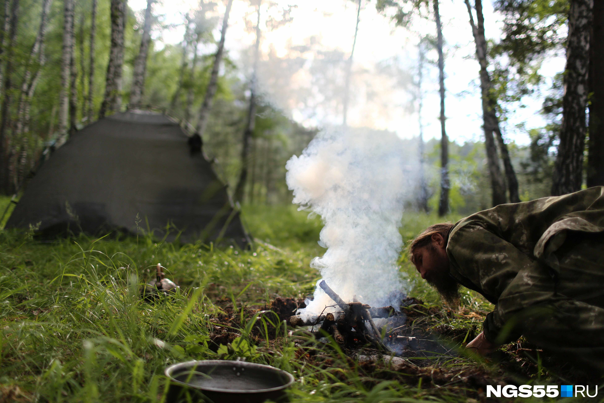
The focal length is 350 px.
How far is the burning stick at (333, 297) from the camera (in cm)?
243.0
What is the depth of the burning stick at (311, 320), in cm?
249.0
